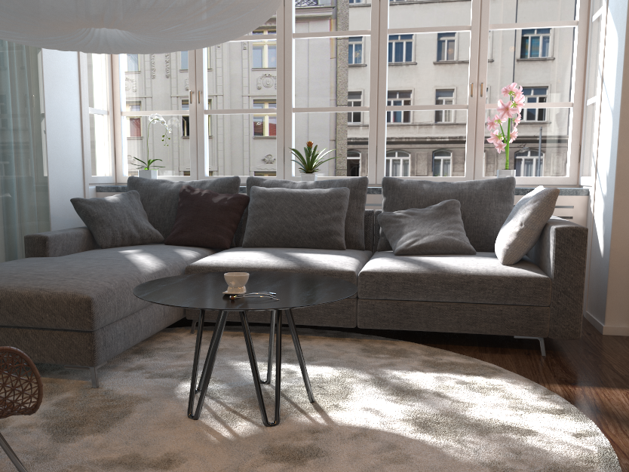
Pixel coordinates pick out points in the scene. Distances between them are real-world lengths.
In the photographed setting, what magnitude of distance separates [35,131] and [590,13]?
3.70m

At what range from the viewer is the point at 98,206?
423 centimetres

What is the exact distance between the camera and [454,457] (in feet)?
6.89

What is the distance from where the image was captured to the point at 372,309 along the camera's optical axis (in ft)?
11.4

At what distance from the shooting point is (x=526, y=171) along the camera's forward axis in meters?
55.1

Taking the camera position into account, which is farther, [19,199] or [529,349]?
[19,199]

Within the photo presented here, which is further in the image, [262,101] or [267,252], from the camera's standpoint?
[262,101]

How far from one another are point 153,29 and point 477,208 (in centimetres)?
233

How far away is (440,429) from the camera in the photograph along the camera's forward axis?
2334mm

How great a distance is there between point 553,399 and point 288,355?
124cm

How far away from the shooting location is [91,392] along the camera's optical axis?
268 centimetres

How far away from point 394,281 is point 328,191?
1029 millimetres

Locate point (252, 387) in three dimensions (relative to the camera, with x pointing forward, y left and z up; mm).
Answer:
(2754, 260, -636)

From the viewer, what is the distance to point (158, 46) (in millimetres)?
2929

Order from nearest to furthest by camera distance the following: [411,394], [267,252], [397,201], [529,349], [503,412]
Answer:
[503,412]
[411,394]
[529,349]
[267,252]
[397,201]

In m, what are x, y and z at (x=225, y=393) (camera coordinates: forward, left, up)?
(2.68, 0.37, -0.64)

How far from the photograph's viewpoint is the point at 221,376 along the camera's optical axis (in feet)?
9.52

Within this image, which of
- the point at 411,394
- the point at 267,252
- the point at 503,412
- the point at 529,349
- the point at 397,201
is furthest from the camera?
the point at 397,201

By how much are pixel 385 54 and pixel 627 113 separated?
1747 millimetres

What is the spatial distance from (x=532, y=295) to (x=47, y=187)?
308 cm

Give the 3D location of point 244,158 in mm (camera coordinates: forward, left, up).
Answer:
(62593, 6541, 7199)

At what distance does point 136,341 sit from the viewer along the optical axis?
3.09 m

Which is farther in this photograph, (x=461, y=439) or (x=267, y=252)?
(x=267, y=252)
